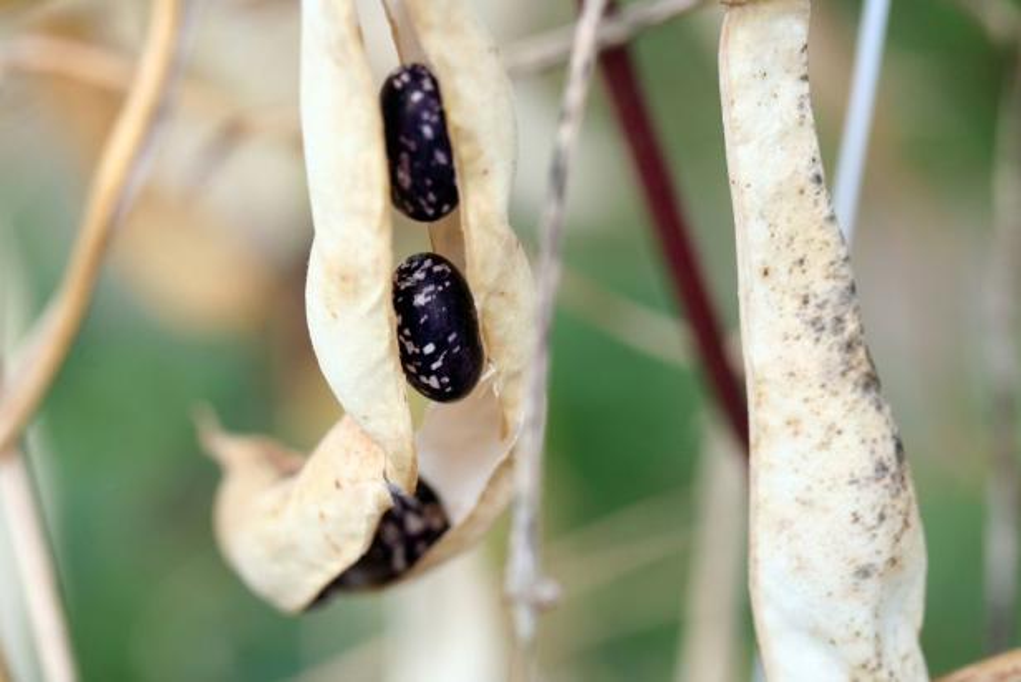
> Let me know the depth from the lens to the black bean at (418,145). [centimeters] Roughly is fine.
22 centimeters.
